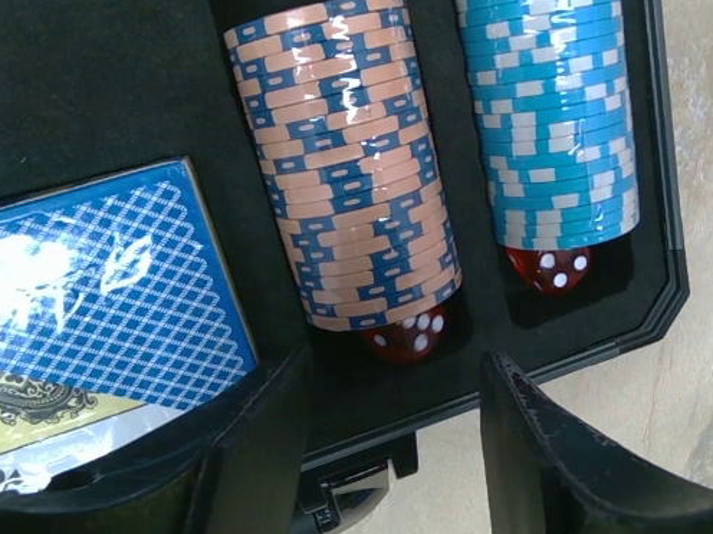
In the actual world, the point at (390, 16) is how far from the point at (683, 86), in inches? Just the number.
5.6

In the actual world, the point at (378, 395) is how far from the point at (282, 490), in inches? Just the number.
1.9

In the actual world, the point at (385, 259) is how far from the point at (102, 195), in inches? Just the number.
2.3

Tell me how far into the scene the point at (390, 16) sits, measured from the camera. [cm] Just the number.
12.4

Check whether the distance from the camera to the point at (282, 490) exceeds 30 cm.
no

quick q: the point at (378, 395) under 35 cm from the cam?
yes

